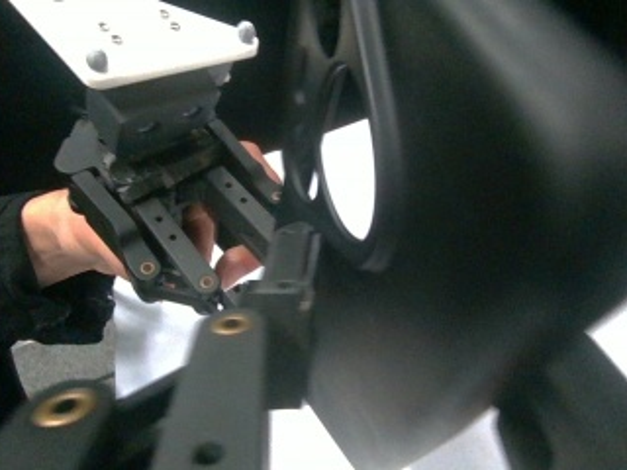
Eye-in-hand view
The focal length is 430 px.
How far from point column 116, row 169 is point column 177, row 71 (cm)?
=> 4.6 centimetres
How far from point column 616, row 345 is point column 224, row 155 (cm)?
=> 27.4 centimetres
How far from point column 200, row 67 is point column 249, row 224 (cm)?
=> 7.0 centimetres
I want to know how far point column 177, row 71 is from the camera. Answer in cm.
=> 16.8 centimetres
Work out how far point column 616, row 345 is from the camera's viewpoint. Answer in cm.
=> 27.4 centimetres
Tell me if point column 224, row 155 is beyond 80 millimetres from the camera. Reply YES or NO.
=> YES
